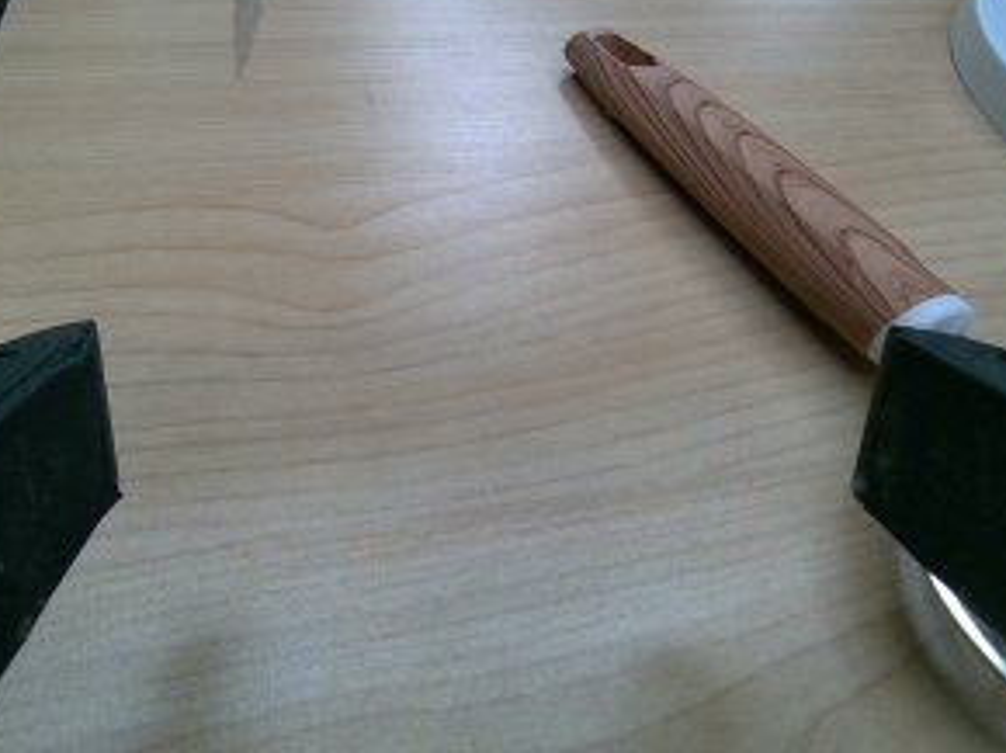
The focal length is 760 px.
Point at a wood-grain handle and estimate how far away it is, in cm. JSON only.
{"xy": [837, 258], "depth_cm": 14.1}
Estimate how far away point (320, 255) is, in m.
0.165
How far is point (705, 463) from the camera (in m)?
0.133
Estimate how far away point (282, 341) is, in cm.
14.9
